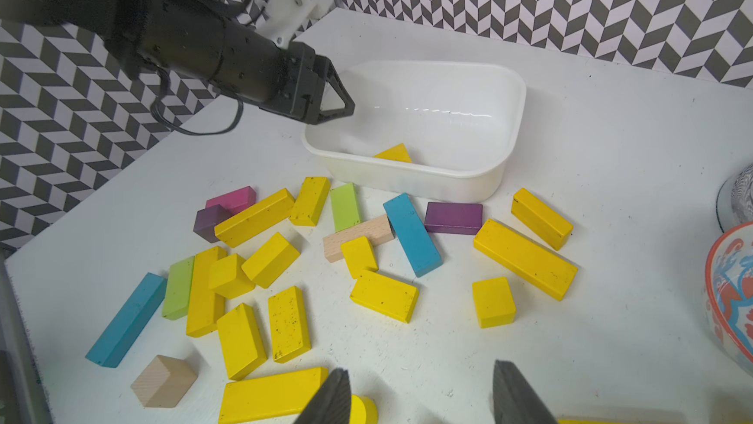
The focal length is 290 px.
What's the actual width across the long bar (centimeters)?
3.3 cm
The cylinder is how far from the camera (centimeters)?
21.6 cm
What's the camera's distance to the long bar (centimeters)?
26.9 cm
